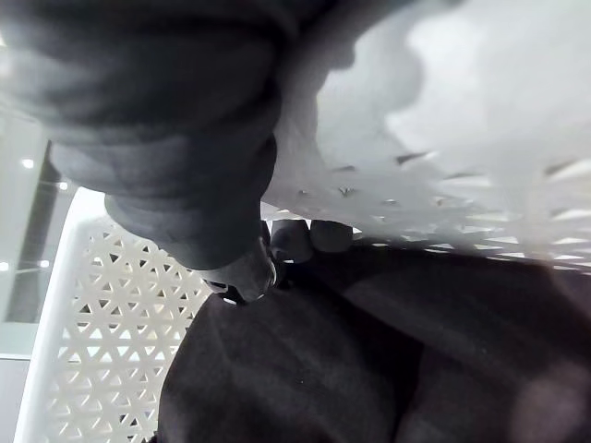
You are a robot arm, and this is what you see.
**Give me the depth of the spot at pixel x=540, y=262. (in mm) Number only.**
119

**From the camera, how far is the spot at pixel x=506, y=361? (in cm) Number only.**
12.1

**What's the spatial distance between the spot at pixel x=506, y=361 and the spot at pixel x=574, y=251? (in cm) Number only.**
5.6

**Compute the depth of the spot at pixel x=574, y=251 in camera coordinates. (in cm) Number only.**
9.6

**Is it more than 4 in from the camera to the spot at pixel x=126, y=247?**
yes

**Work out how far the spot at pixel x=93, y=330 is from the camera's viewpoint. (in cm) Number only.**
16.2

